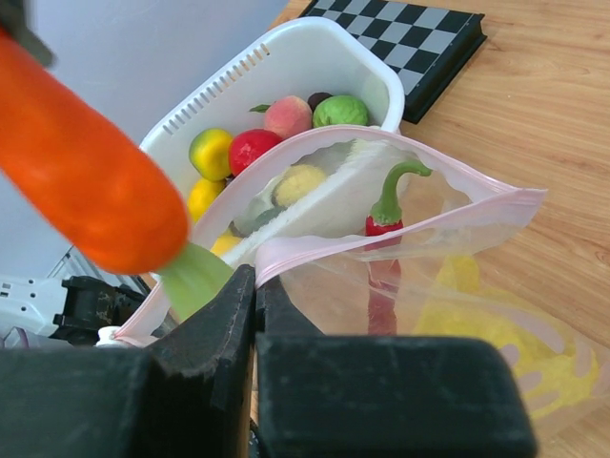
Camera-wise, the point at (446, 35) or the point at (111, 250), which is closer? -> The point at (111, 250) is closer to the camera.
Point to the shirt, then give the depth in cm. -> The camera can't see the shirt from here.
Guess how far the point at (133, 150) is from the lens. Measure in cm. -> 13.5 centimeters, roughly.
